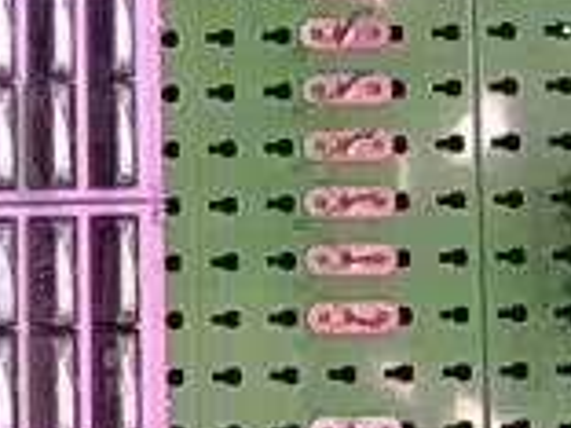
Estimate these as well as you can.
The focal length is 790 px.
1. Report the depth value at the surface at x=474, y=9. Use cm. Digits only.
72.1
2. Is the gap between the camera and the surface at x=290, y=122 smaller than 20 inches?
No.
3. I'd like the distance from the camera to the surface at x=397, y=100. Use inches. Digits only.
27.8
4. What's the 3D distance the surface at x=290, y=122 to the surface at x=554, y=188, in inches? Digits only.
9.2
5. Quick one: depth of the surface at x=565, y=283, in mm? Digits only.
710
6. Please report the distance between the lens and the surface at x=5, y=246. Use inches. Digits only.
20.3
